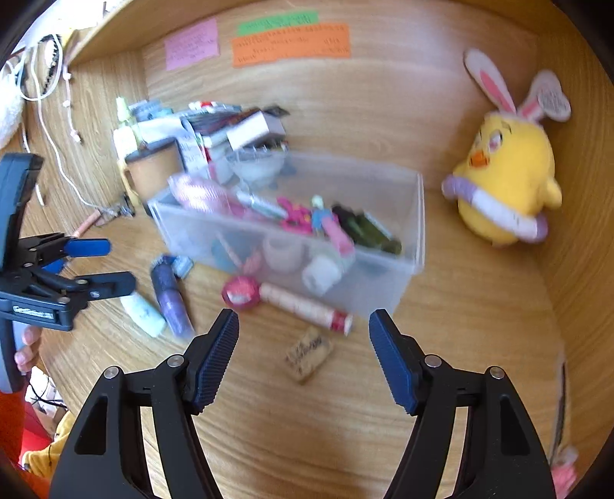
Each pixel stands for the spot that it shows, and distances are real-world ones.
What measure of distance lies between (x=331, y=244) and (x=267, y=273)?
7.8cm

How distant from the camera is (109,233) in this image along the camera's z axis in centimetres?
31.7

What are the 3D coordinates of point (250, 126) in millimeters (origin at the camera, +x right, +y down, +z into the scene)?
(-81, -198, 323)

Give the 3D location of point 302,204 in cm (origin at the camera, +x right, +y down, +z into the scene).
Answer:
(-0.1, -7.1, 33.3)

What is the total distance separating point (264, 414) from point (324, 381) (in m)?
0.049

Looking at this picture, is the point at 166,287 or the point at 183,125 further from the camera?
the point at 183,125

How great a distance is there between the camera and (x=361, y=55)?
0.842 ft

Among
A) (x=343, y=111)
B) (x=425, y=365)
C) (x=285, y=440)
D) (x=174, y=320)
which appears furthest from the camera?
(x=343, y=111)

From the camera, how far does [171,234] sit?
0.759 ft

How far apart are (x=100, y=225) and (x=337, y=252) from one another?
1.521 ft

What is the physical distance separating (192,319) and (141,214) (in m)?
0.275

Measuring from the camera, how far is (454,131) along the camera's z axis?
0.282 metres

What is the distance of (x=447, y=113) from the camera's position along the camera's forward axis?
269mm

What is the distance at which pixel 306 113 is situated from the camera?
0.351 meters

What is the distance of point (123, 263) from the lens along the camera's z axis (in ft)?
0.841

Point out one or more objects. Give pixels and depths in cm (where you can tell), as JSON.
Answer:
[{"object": "red-tipped stick", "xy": [307, 307], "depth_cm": 18.7}, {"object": "yellow chick toy", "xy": [507, 180]}, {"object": "clear bin", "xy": [418, 230]}, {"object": "small tan eraser", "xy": [309, 353], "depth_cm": 15.9}]

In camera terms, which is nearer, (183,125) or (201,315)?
(201,315)

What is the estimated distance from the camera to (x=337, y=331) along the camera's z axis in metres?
0.183
